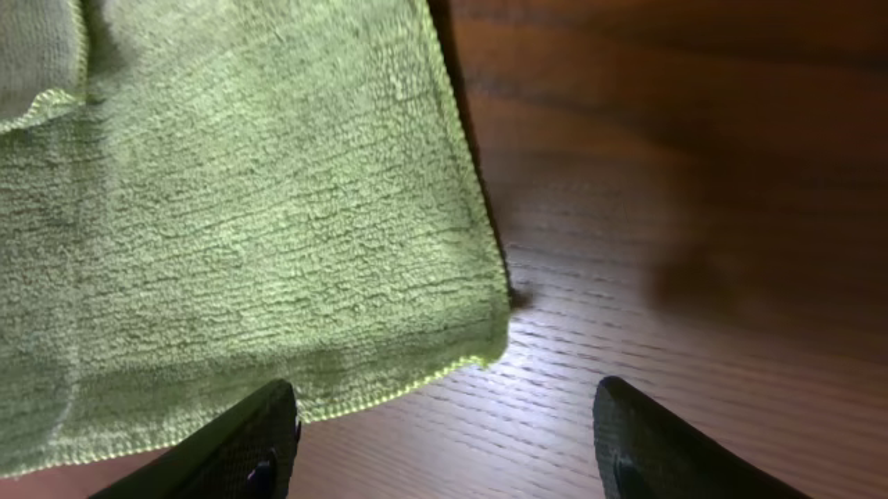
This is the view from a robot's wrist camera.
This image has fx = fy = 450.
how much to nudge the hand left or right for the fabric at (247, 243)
The lateral shift required before the jaws line up with the fabric at (247, 243) is 6.3cm to the left.
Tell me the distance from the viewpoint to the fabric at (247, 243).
Looking through the camera, the fabric at (247, 243) is about 14.7cm away.
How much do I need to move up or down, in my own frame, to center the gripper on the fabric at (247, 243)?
The TCP, moving up or down in the tool frame to center on the fabric at (247, 243), needs to go 1.2cm up.
